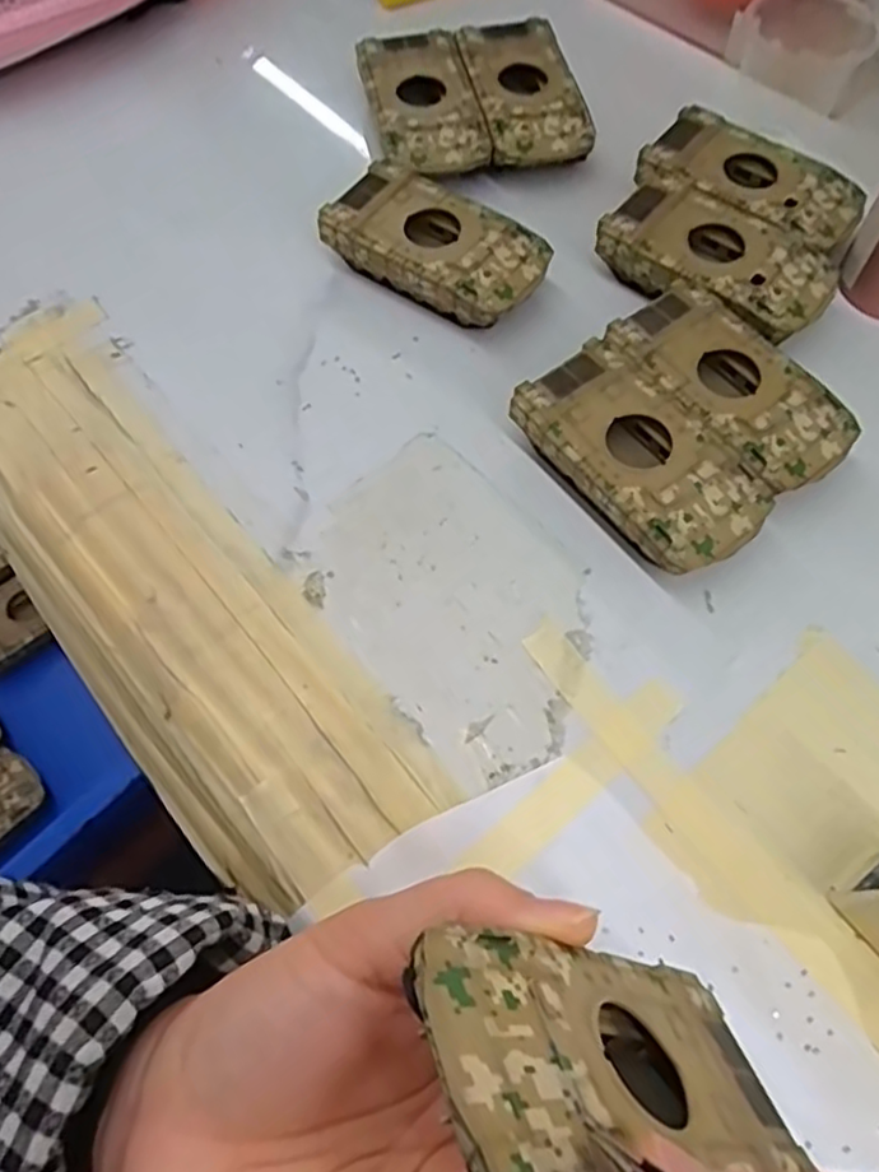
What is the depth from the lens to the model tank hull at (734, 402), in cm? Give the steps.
Edges: (645, 306), (831, 470)
Real size parallel to the image plane ≈ 9.9 cm
Size in the image = √((831 − 645)² + (470 − 306)²) = 248 px
Focal length ≈ 790 px
Depth = focal length × real size ÷ size in the image = 790 × 9.9 ÷ 248 = 31.5 cm
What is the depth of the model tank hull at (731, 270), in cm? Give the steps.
Edges: (607, 214), (822, 313)
Real size parallel to the image plane ≈ 10.4 cm
Size in the image = √((822 − 607)² + (313 − 214)²) = 237 px
Depth = focal length × real size ÷ size in the image = 790 × 10.4 ÷ 237 = 34.7 cm
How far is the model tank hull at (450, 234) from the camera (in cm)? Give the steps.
Edges: (327, 203), (523, 300)
Real size parallel to the image plane ≈ 9.7 cm
Size in the image = √((523 − 327)² + (300 − 203)²) = 219 px
Depth = focal length × real size ÷ size in the image = 790 × 9.7 ÷ 219 = 35.0 cm
